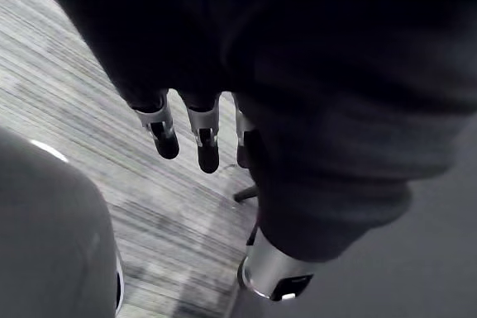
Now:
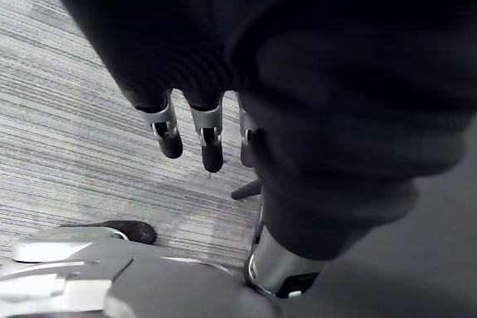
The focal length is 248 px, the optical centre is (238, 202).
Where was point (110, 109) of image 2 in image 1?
hidden
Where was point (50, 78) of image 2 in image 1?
hidden
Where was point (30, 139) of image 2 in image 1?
[77, 108]
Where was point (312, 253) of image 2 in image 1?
on the gripper
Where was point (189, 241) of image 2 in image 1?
[194, 232]
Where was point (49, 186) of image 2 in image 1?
[83, 152]
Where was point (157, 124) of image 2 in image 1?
on the gripper
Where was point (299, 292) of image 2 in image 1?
on the gripper
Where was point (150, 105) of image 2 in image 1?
on the gripper
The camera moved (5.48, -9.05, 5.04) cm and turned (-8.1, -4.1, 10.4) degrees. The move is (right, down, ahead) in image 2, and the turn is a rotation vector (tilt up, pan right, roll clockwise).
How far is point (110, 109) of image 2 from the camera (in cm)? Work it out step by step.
Match in image 1: hidden, so can't triangulate
Depth by eye ~ 52.1 cm
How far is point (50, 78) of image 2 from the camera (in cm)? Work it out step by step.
Match in image 1: hidden, so can't triangulate
Depth by eye ~ 48.2 cm
